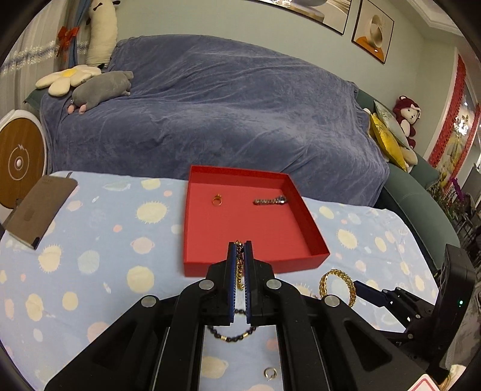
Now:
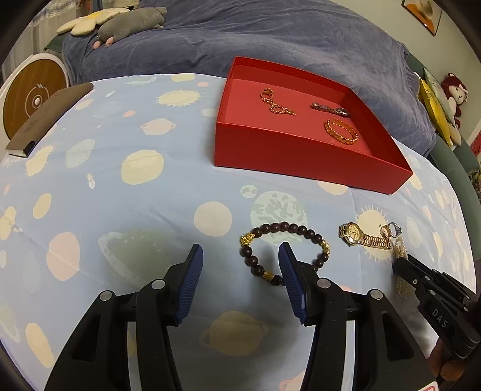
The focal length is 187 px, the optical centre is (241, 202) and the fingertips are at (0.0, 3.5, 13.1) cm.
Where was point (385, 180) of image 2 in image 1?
[310, 262]
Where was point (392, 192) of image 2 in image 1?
[318, 266]
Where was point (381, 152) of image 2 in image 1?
[310, 237]
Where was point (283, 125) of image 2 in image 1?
[229, 233]
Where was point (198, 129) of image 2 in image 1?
[170, 247]
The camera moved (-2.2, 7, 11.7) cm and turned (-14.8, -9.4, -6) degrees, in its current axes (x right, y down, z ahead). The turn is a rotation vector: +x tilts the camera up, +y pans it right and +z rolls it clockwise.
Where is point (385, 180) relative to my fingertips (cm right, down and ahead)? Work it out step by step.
In image 1: (310, 262)
Lens distortion: too large to triangulate
Depth: about 17.5 cm
Right of the camera: about 17.4 cm
Down from the camera: about -2.6 cm
Offset = (right, down, depth) - fingertips = (17.4, -2.6, 17.5) - (0.0, 3.5, 13.1) = (17.4, -6.1, 4.4) cm
If I closed now, would that point be between the fingertips? no
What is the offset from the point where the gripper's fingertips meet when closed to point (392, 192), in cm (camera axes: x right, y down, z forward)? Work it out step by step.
In image 1: (318, 266)
Lens distortion: too large to triangulate
Depth: about 19.3 cm
Right of the camera: about 20.6 cm
Down from the camera: about -1.4 cm
Offset = (right, down, depth) - fingertips = (20.6, -1.4, 19.3) - (0.0, 3.5, 13.1) = (20.6, -4.9, 6.2) cm
If I closed now, would that point be between the fingertips? no
